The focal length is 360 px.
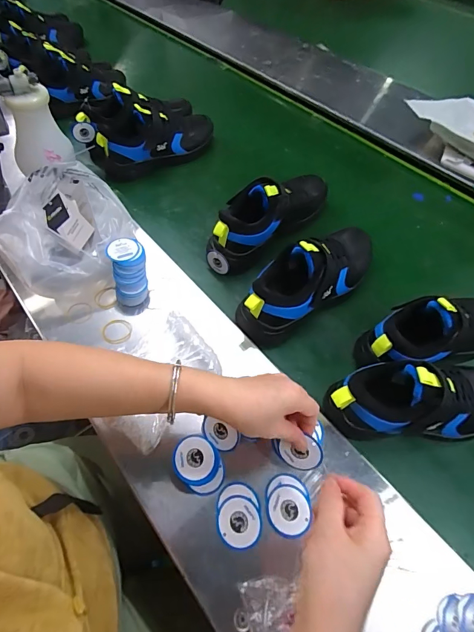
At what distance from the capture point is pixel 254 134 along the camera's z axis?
0.846 metres

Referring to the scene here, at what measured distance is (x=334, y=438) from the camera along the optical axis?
49.7cm

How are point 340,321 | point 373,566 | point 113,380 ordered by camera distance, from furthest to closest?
point 340,321 > point 113,380 > point 373,566

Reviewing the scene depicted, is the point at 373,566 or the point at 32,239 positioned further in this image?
the point at 32,239

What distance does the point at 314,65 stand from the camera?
96.6 cm

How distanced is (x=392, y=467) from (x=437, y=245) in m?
0.411

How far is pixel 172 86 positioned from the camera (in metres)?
0.957

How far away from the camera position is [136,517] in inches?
21.17

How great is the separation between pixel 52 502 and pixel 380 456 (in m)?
0.409

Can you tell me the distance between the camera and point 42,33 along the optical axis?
2.795ft

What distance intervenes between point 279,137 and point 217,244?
16.50 inches

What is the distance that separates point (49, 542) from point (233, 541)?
19.3 centimetres

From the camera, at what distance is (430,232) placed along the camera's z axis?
0.722 m

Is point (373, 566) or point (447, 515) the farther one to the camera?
point (447, 515)

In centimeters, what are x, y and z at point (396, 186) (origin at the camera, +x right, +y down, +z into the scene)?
(33.6, -28.6, 79.7)

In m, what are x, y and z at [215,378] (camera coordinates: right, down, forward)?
(-0.026, 0.061, 0.386)

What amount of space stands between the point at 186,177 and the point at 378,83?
0.578 metres

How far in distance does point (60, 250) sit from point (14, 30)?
2.552 feet

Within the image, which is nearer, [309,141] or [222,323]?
[222,323]

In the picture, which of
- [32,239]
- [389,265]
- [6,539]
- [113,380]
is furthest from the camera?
[389,265]

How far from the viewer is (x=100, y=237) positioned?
540mm

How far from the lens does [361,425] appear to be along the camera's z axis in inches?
19.37

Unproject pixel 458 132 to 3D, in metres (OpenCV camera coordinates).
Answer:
(0.417, -0.357, 0.707)
